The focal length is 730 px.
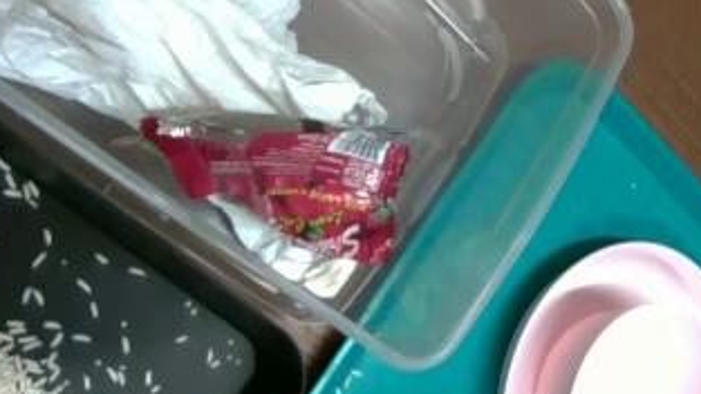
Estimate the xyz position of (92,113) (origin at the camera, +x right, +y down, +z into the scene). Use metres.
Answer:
(-0.101, -0.034, 0.314)

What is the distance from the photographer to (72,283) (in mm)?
319

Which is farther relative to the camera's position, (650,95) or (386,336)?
(650,95)

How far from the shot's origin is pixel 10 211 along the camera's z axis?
0.312 meters

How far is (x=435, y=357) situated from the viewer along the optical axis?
0.855 feet

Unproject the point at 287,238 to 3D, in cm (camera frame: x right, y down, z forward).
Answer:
(-2.5, 1.7, 31.6)

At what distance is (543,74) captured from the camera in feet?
1.208

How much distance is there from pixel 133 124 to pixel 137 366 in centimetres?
10.3

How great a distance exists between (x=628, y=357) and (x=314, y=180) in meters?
0.230

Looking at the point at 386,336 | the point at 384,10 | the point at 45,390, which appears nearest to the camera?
the point at 386,336

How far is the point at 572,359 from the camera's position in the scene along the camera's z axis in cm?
37.5

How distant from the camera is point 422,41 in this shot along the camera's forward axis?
0.378m

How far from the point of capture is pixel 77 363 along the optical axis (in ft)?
1.046

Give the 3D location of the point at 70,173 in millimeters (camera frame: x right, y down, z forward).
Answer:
(-110, -10, 315)

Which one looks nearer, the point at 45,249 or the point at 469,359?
the point at 45,249

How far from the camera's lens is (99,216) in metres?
0.322

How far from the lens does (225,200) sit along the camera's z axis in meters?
0.310

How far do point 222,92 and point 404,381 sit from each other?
0.565 ft

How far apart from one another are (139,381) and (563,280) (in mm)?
215

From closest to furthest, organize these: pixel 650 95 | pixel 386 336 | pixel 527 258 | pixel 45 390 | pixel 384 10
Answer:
pixel 386 336, pixel 45 390, pixel 384 10, pixel 527 258, pixel 650 95

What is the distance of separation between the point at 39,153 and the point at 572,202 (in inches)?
10.67

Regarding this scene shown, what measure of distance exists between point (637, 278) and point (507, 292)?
8.6 centimetres

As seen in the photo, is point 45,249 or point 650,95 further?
point 650,95
